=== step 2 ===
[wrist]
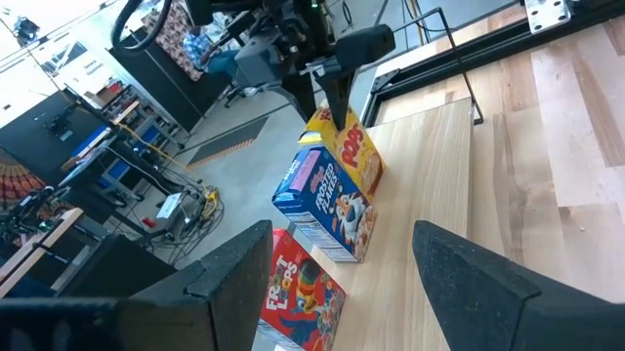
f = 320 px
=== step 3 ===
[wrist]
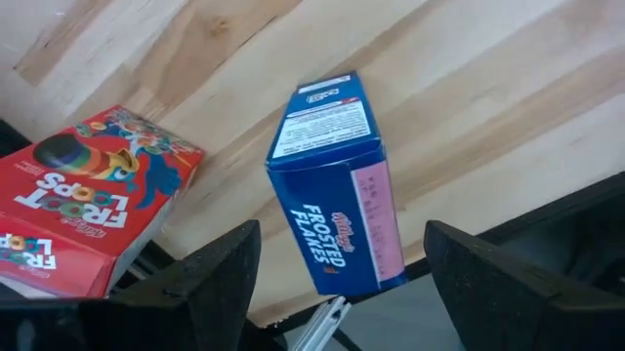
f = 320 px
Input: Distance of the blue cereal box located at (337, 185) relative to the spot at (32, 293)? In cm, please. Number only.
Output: 16
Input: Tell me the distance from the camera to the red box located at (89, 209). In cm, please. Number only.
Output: 15
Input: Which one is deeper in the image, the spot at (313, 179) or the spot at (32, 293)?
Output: spot at (32, 293)
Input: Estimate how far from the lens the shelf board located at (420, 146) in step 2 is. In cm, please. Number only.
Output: 43
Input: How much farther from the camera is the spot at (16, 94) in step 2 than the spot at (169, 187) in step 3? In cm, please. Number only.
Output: 368
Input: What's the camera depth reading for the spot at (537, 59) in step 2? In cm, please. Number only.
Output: 48
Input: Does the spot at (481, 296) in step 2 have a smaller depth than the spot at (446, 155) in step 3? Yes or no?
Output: yes
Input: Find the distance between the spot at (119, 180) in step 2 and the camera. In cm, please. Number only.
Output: 376
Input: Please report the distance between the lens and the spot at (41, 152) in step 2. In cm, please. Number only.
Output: 241
